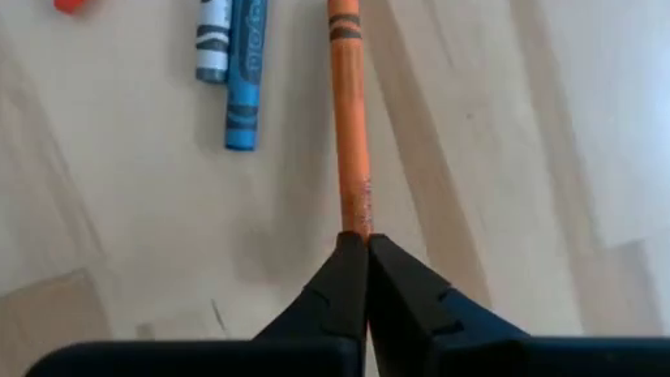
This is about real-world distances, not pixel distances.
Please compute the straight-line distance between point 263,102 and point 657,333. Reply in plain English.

~153 mm

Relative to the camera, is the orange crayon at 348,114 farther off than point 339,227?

Nope

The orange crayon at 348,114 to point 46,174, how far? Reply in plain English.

About 84 mm, straight-line.

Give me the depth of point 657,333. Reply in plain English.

Close to 146 mm.

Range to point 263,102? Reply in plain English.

Somewhere near 118 mm.

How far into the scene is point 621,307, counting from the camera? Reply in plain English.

Maybe 142 mm.

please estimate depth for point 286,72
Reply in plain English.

Close to 117 mm.

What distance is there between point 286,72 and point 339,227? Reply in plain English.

Around 47 mm.

